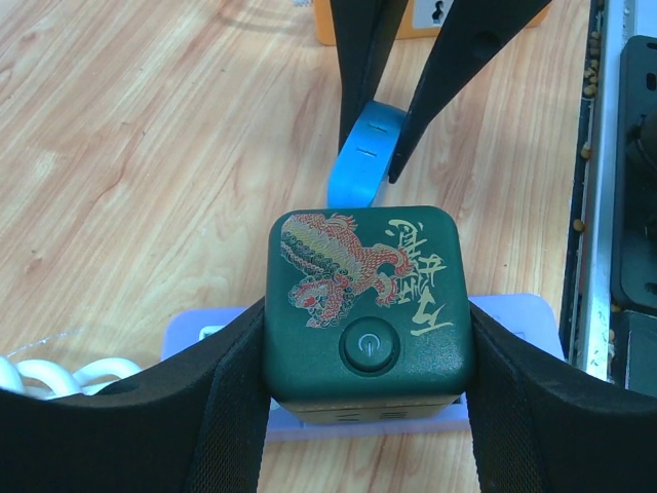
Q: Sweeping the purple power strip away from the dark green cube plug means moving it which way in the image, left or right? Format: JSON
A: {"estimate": "right"}
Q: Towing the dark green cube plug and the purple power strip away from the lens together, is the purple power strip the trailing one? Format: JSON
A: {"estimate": "no"}
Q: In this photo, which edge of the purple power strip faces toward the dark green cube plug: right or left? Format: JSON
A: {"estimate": "left"}
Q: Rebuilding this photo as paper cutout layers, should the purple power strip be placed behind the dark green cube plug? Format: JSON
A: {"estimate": "yes"}
